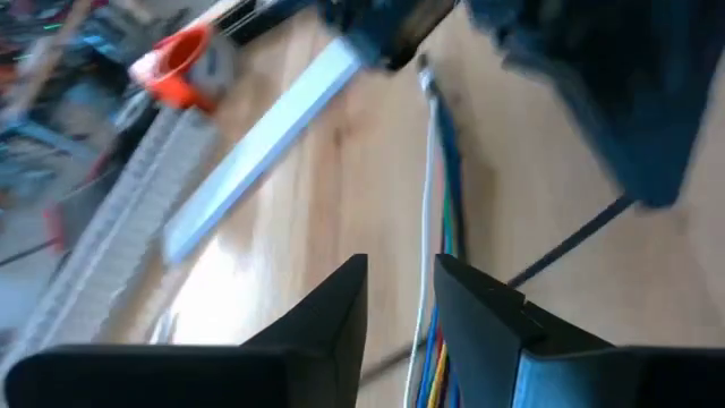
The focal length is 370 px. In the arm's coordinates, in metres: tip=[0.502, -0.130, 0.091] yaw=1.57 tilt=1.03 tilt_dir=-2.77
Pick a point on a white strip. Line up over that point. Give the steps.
White strip: at (333, 67)
Spot straight below the gripper: (487, 335)
Error right in the image ≈ -0.088 m
Error up in the image ≈ 0.243 m
Image right, in the arm's axes = (cos(yaw), sin(yaw)) = (cos(1.57), sin(1.57)) = (0.001, 1.000)
Image up, in the arm's axes = (-sin(yaw), cos(yaw)) = (-1.000, 0.001)
Move = error right * image right + error up * image up = -0.088 * (0.001, 1.000) + 0.243 * (-1.000, 0.001) = (-0.243, -0.088) m
New position = tip + move = (0.502, -0.130) + (-0.243, -0.088) = (0.259, -0.218) m
Distance to move = sqrt((-0.243)^2 + (-0.088)^2) = 0.258 m
Lined up before the move (within 0.02 m)? 0.258 >= 0.02, so no
